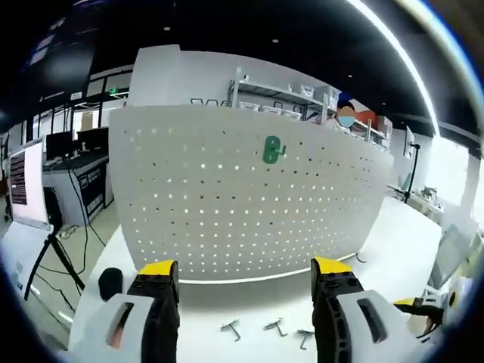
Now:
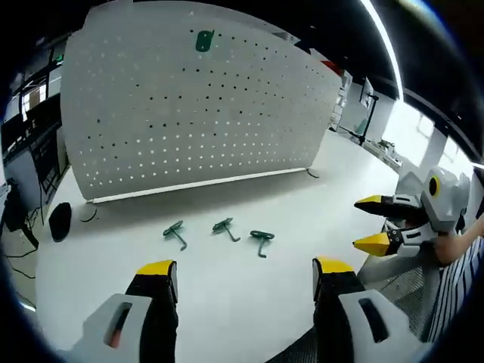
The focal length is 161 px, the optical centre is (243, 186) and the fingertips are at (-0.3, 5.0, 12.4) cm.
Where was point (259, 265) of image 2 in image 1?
[299, 355]
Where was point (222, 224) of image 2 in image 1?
[273, 323]
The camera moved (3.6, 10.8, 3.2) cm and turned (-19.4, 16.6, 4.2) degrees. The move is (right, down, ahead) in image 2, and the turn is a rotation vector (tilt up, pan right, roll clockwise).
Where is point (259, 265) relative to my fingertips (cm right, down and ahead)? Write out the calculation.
Match in image 1: (299, 355)
Lens distortion: too large to triangulate
Estimated depth: about 24.0 cm
Right of the camera: about 2.7 cm
Down from the camera: about 13.0 cm
From the fingertips = (right, down, depth) - fingertips = (2.7, 13.0, 24.0) - (-0.3, 5.0, 12.4) = (3.0, 8.0, 11.6) cm
Would closing now pinch that exact spot? no
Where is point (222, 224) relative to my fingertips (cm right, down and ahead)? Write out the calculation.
Match in image 1: (273, 323)
Lens distortion: too large to triangulate
Estimated depth: about 28.2 cm
Right of the camera = (x - centre x) * depth / focal length = (222 - 243) * 28.2 / 161 = -3.7 cm
Down from the camera = (y - centre y) * depth / focal length = (224 - 186) * 28.2 / 161 = 6.7 cm
From the fingertips = (right, down, depth) - fingertips = (-3.7, 6.7, 28.2) - (-0.3, 5.0, 12.4) = (-3.4, 1.7, 15.8) cm
Would closing now pinch that exact spot? no
